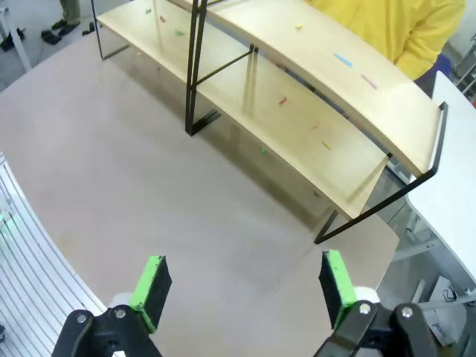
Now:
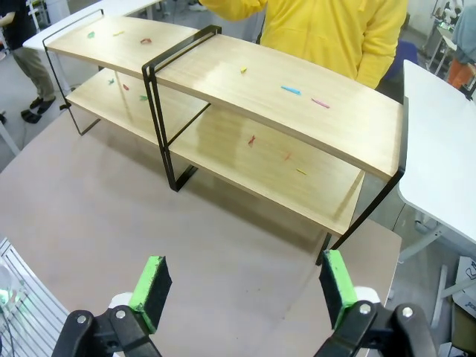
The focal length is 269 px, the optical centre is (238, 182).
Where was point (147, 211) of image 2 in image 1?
[156, 149]
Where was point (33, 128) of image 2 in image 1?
[51, 48]
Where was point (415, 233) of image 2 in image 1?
[404, 239]
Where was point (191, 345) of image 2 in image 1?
[173, 296]
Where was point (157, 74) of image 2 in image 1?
[208, 7]
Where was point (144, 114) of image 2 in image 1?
[176, 48]
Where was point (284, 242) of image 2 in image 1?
[288, 211]
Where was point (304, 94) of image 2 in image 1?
[355, 68]
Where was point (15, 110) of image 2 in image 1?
[36, 29]
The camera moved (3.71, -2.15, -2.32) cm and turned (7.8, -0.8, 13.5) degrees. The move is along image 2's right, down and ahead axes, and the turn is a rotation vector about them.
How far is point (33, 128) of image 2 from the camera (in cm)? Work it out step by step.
Same point in image 1: (51, 48)
Lens distortion: too large to triangulate
Depth ~ 177.8 cm
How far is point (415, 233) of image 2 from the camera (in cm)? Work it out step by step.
Same point in image 1: (404, 239)
Lens distortion: too large to triangulate
Depth ~ 154.2 cm
